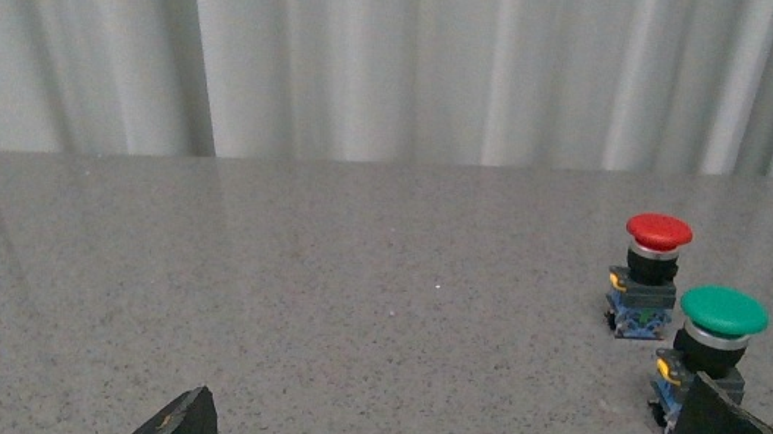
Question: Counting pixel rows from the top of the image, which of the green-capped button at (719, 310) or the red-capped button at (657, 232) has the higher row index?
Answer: the green-capped button

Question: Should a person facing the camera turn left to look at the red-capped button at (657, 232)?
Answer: yes

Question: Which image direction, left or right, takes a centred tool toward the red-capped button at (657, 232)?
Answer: right

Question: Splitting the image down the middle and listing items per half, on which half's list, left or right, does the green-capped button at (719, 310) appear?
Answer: right

